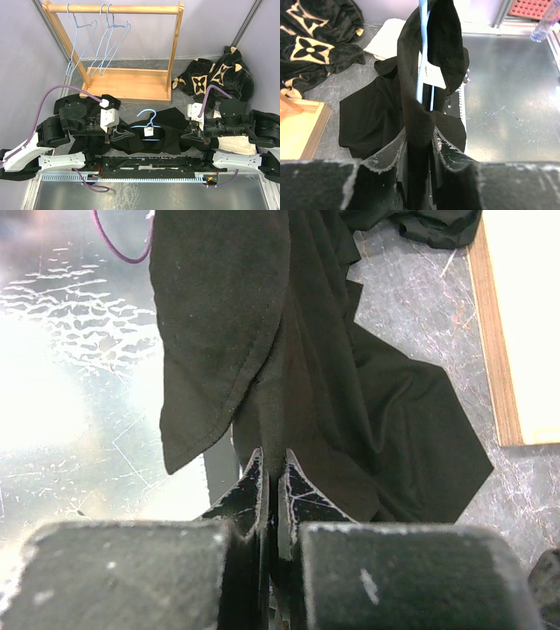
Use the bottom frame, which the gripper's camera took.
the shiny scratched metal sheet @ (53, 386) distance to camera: 51.4 cm
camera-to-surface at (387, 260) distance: 53.6 cm
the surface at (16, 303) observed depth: 53.4 cm
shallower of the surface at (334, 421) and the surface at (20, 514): the surface at (334, 421)
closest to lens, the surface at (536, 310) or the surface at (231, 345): the surface at (231, 345)
